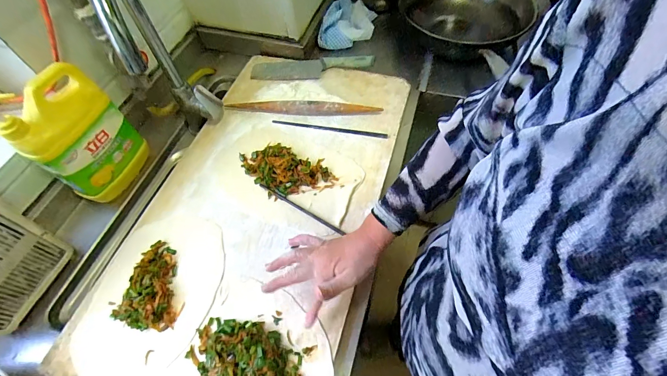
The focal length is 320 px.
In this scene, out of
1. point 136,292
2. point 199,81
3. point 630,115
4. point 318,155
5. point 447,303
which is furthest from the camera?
point 199,81

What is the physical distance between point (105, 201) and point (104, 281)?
0.565ft

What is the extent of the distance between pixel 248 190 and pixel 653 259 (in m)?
0.54

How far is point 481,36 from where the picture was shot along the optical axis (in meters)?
0.94

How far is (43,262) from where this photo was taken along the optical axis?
511mm

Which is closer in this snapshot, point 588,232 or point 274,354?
point 588,232

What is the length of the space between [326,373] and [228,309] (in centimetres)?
16.9

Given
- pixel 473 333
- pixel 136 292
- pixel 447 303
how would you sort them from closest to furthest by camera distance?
pixel 473 333 < pixel 447 303 < pixel 136 292

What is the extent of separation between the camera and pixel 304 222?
54.1cm

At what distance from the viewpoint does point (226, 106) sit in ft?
2.33

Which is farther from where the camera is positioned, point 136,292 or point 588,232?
point 136,292

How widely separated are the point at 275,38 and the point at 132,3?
1.198ft

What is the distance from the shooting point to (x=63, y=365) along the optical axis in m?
0.45

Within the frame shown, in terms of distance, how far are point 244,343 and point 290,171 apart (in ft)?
0.93

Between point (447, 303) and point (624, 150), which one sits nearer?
point (624, 150)

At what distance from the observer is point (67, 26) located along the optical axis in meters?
0.56

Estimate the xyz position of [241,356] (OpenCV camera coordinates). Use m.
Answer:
(-0.121, 0.221, 0.418)

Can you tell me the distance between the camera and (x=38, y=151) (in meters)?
0.47

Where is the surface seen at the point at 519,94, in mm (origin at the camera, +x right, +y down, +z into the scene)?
(162, -82, 280)

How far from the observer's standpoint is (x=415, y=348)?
1.246 feet

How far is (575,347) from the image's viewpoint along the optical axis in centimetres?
19.1

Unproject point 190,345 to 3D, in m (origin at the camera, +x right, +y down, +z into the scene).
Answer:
(-0.203, 0.223, 0.453)

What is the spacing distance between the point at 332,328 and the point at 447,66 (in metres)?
0.64
